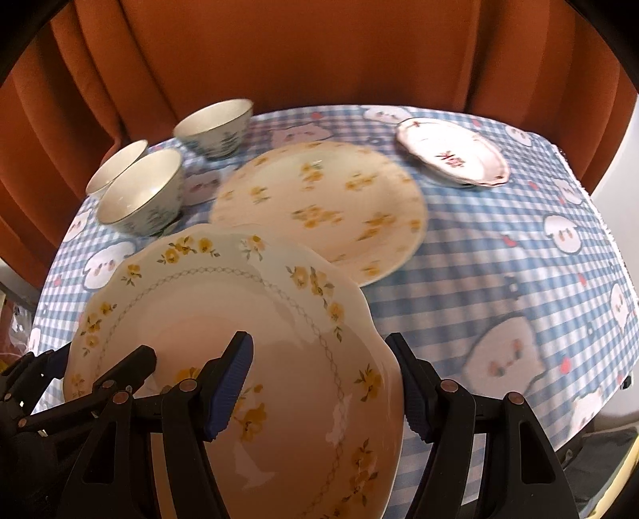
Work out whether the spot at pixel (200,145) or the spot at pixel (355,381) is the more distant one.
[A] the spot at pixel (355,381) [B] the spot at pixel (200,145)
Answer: [B]
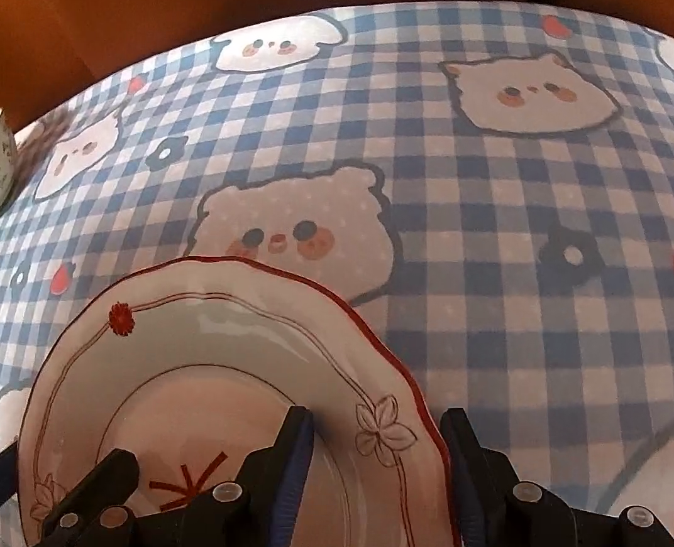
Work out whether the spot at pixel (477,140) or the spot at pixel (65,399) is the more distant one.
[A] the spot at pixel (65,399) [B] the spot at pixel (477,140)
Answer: [B]
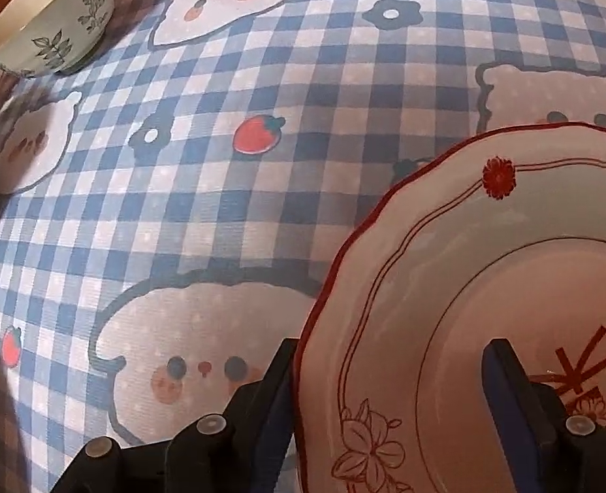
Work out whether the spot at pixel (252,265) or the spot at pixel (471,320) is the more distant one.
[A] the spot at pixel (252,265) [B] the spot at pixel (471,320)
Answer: [A]
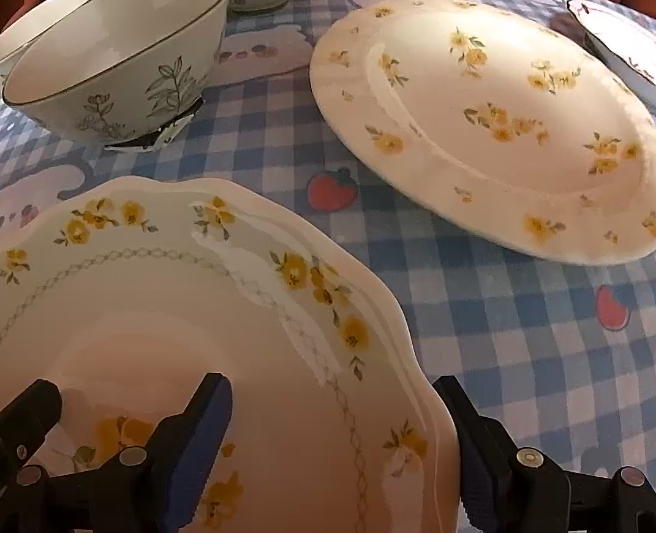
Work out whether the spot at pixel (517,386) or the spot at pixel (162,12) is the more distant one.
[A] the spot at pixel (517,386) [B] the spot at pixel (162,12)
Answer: [B]
